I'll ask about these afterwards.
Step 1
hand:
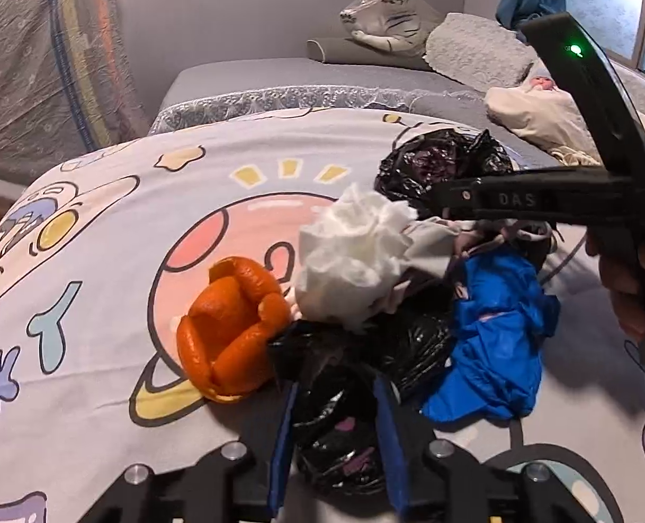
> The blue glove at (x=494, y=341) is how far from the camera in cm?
13.4 centimeters
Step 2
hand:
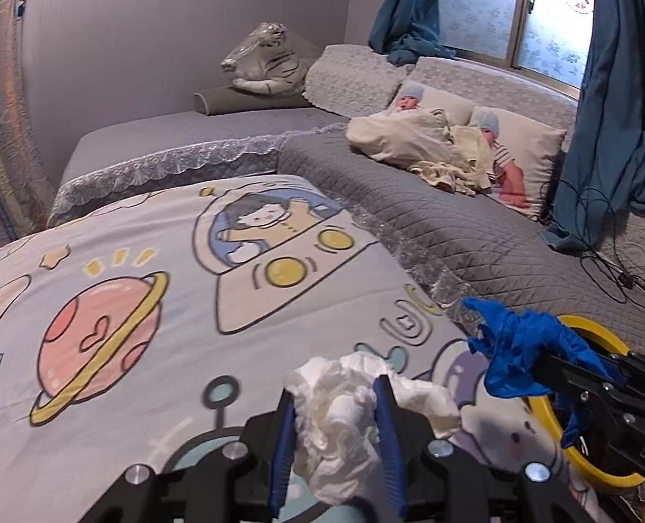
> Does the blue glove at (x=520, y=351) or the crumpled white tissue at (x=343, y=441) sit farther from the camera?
the blue glove
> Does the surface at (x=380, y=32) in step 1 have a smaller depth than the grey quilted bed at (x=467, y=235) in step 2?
no
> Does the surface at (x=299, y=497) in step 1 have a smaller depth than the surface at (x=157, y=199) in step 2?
yes
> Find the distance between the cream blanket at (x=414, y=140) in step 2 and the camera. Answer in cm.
101.9 centimeters
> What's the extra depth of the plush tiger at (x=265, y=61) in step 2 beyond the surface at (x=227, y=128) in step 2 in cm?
33.2 centimeters
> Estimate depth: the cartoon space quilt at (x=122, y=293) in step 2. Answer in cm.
30.7 centimeters
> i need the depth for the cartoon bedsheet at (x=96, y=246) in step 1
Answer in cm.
20.9 centimeters
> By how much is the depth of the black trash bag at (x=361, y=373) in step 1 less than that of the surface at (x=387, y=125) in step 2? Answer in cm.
94.4 centimeters
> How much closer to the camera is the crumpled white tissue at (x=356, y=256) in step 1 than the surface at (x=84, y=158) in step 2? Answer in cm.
98.8 centimeters
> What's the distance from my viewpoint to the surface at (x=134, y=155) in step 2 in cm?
107.9 centimeters
